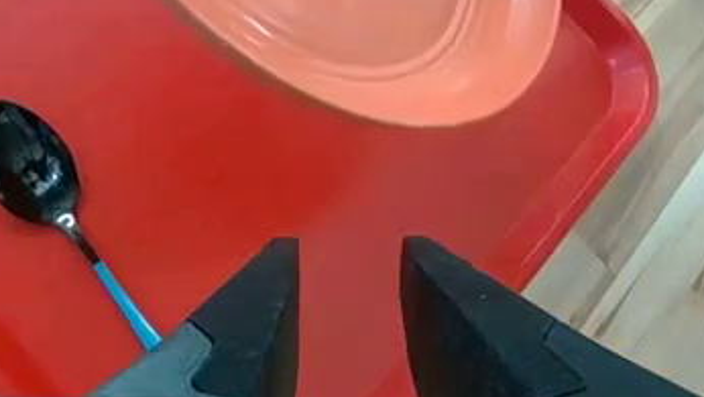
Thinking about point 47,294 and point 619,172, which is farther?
point 619,172

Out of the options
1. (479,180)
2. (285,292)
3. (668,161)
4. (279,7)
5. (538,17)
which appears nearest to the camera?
(285,292)

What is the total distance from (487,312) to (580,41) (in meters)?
0.45

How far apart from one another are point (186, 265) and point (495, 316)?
0.28 m

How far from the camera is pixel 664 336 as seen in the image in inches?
17.22

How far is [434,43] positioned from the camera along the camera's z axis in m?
0.30

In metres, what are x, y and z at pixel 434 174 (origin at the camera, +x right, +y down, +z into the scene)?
(0.050, -0.016, 0.411)

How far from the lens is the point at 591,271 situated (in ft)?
1.42

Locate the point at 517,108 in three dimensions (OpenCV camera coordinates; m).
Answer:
(0.111, -0.061, 0.451)

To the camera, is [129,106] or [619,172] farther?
[619,172]

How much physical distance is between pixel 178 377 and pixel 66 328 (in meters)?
0.28

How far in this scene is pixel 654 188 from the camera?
1.547 feet

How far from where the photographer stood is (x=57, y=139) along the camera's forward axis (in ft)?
1.04

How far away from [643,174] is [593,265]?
8.6 centimetres

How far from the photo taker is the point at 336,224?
37.8 centimetres

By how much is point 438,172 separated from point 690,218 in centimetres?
19.3

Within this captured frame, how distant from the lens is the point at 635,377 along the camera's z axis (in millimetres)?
66

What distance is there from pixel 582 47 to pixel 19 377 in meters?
0.42

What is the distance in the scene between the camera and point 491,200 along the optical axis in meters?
0.42

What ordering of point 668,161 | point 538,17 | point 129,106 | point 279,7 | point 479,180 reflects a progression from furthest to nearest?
1. point 668,161
2. point 479,180
3. point 129,106
4. point 538,17
5. point 279,7

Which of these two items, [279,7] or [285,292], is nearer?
[285,292]

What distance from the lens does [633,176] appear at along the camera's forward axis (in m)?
0.47

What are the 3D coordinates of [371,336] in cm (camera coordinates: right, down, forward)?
(1.0, 7.5, 36.7)
